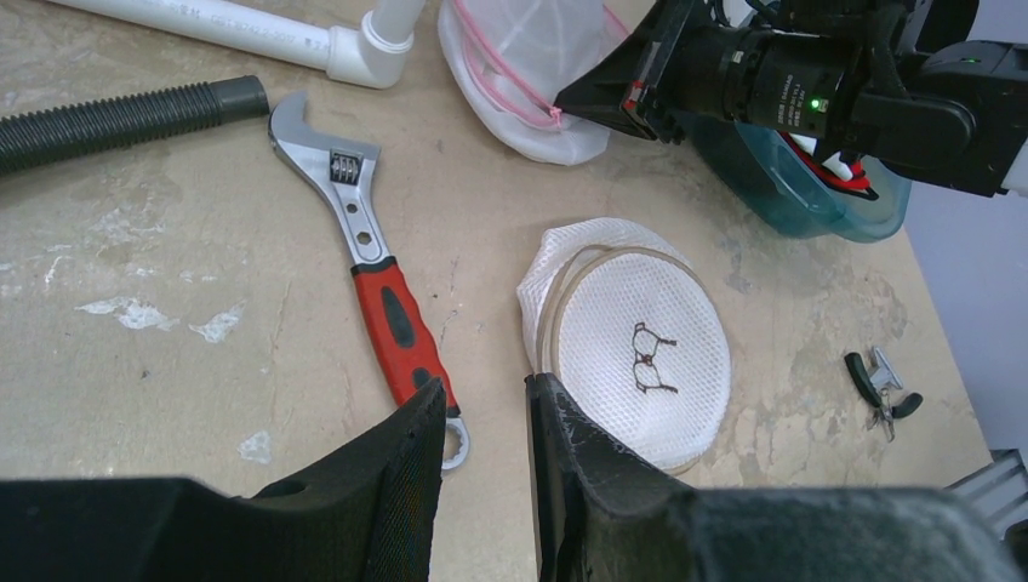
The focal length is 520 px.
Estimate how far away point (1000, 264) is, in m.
0.619
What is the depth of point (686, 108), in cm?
36.2
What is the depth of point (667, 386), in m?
0.377
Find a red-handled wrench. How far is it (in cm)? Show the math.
Pixel: (333, 160)
Opposite edges: (300, 92), (469, 445)
Span in the image = sqrt((469 - 300)**2 + (445 - 92)**2) = 391 px
Real span ~ 24.6 cm
Distance from the camera = focal length * real span / span in the image = 520 * 24.6 / 391 = 32.7 cm
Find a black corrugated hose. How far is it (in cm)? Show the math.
Pixel: (58, 133)
Opposite edges: (124, 98), (135, 144)
Span in the image = sqrt((135 - 124)**2 + (144 - 98)**2) = 47 px
Real span ~ 2.4 cm
Distance from the camera = focal length * real span / span in the image = 520 * 2.4 / 47 = 26.6 cm
